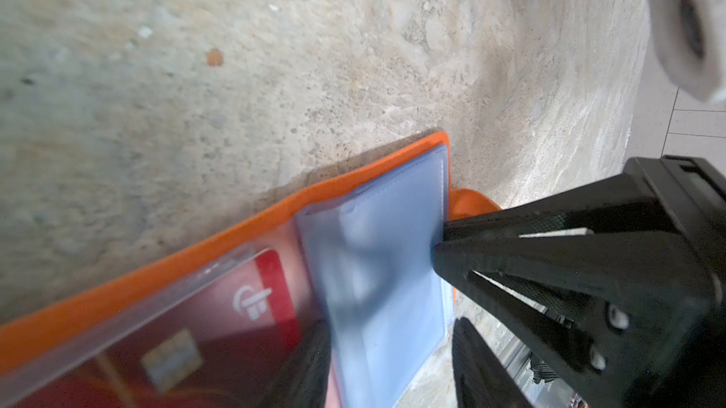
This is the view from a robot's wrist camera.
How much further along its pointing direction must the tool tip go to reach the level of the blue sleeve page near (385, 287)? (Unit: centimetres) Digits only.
1.6
